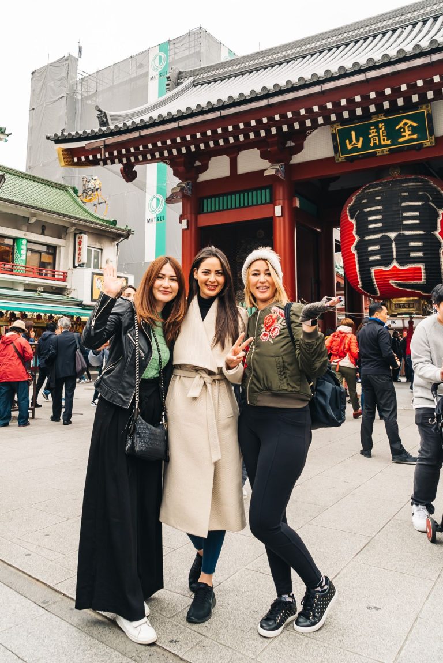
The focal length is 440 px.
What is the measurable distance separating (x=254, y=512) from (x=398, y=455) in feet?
12.2

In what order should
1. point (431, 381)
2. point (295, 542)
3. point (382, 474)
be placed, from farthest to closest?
1. point (382, 474)
2. point (431, 381)
3. point (295, 542)

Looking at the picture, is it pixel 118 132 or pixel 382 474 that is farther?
pixel 118 132

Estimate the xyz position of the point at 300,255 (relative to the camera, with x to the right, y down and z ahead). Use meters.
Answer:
(1.62, -1.57, 9.09)

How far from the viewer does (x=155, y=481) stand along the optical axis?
2254 millimetres

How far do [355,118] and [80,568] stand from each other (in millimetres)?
6968

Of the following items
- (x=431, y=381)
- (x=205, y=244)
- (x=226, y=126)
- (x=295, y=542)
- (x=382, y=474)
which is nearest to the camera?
(x=295, y=542)

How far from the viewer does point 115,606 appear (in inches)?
81.0

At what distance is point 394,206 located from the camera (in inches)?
258

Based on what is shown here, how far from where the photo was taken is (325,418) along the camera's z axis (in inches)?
87.4

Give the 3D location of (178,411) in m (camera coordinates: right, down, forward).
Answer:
(-0.21, 0.40, 2.20)

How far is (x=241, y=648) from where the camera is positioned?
6.33 ft

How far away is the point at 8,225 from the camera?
20.9 m

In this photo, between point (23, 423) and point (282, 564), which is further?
point (23, 423)

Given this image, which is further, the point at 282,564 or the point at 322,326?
the point at 322,326

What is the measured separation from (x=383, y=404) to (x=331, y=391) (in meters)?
3.43

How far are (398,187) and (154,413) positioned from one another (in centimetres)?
585

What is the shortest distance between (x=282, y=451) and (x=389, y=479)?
2.98 m

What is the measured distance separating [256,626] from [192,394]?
3.74ft

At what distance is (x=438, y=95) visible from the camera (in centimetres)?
598

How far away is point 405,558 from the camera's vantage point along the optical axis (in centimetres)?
279

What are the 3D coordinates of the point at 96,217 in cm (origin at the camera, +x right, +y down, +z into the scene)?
(-686, -623, 2417)

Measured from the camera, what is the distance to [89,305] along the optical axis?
74.7 ft
